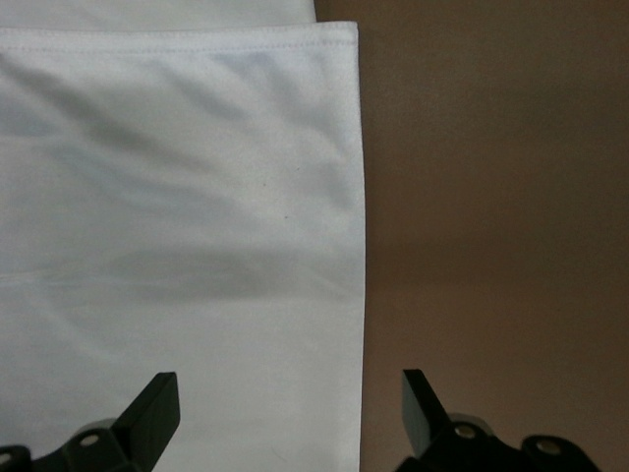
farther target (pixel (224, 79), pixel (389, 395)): pixel (389, 395)
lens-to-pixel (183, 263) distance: 24.5 centimeters
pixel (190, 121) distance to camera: 21.6 centimeters
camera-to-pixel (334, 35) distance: 20.5 centimeters
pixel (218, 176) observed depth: 22.8 centimeters
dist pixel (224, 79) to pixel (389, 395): 25.4 centimeters
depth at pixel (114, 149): 21.8 centimeters
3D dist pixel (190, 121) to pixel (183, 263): 8.9 centimeters
